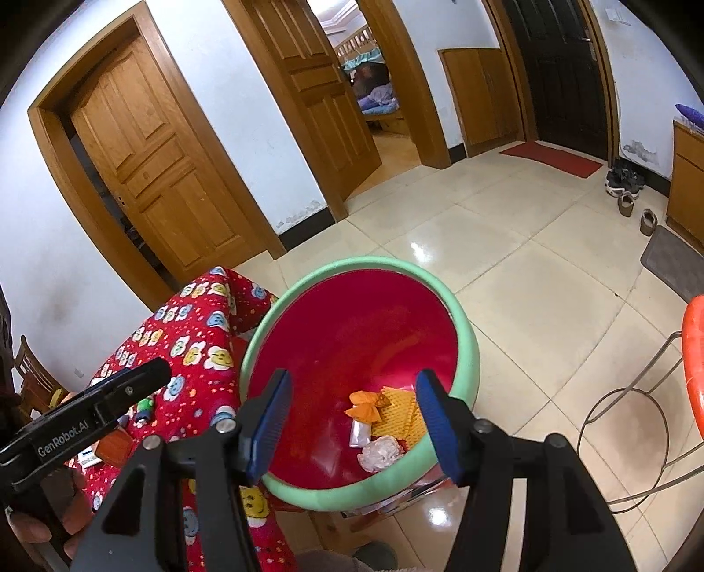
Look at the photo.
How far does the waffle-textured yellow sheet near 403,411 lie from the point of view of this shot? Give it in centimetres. 38.6 cm
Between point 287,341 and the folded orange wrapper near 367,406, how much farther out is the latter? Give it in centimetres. 6.7 cm
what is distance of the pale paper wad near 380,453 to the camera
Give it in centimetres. 33.8 cm
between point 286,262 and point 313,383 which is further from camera Point 286,262
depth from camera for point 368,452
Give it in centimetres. 35.0 cm
